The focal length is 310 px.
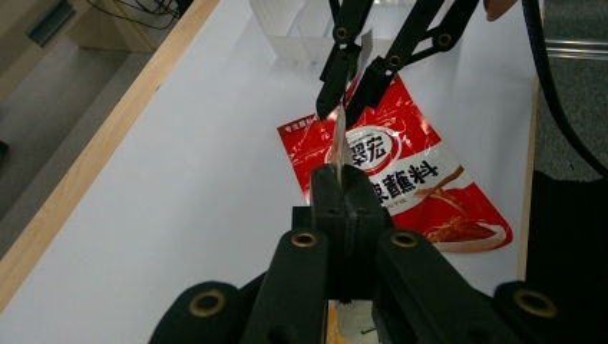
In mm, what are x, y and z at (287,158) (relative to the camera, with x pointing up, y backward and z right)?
(15, -363, -18)

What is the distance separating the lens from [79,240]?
0.377 m

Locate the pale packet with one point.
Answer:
(339, 141)

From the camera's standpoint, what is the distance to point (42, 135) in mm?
1474

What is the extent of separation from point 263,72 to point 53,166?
54.41 inches

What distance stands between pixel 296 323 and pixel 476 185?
0.937ft

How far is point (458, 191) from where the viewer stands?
28.5cm

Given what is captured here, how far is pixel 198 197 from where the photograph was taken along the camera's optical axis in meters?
0.367

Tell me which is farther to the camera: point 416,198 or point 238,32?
point 238,32

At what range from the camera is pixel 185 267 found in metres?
0.328

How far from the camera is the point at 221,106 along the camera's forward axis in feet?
1.406

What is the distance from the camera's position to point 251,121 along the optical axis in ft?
1.322

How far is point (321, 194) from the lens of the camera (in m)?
0.095

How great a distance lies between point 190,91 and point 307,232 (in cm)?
44.1

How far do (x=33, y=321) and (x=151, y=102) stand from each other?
0.306 meters

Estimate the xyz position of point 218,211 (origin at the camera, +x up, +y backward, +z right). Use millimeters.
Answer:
(-45, -351, -95)

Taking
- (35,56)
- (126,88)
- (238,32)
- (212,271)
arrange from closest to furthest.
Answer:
(212,271)
(238,32)
(35,56)
(126,88)

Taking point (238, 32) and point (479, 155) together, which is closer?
point (479, 155)
